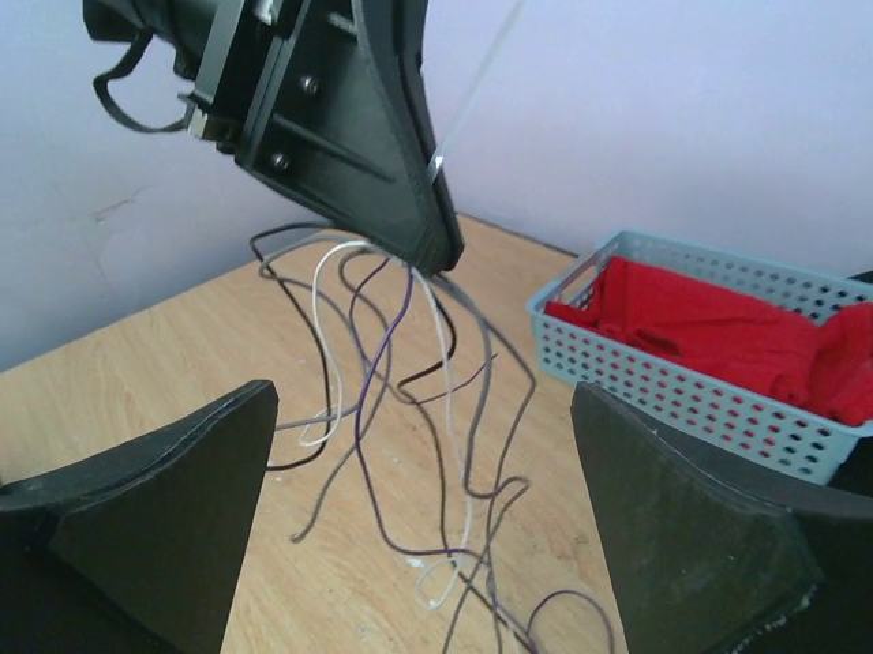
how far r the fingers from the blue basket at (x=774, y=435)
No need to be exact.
about 0.38 metres
